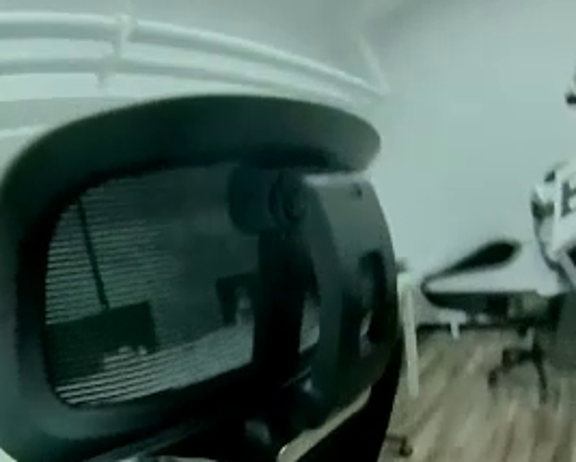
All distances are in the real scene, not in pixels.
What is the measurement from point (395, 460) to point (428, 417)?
0.434 metres

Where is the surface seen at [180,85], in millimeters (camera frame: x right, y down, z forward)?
(-547, -847, 1778)

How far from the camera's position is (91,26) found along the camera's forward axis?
0.980m

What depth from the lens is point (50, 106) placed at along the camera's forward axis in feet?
4.012

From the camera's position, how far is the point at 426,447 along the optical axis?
58.92 inches

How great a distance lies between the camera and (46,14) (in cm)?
84.5

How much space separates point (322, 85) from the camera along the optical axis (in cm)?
220.8

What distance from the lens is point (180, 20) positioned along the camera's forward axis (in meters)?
1.626

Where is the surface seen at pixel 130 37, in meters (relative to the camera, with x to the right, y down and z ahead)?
(-0.540, -0.797, 1.144)

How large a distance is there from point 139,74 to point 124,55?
12.5cm

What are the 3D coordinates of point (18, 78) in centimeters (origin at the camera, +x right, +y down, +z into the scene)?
(-108.0, -75.8, 108.4)

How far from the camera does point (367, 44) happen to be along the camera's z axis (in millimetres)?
2759

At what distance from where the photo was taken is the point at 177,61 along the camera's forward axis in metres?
1.445

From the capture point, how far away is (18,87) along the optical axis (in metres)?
1.074
